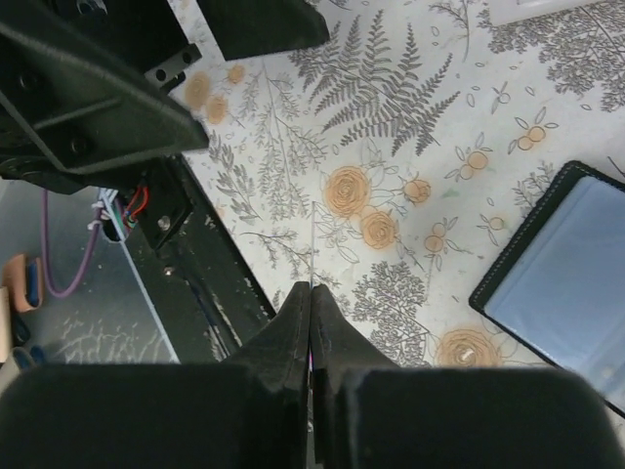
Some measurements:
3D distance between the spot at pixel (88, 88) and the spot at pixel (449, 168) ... 22 centimeters.
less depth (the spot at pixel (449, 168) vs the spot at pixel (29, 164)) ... The spot at pixel (449, 168).
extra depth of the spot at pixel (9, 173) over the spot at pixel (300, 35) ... 16 centimeters.
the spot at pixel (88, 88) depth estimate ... 15 centimeters.
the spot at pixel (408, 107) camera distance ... 30 centimeters.
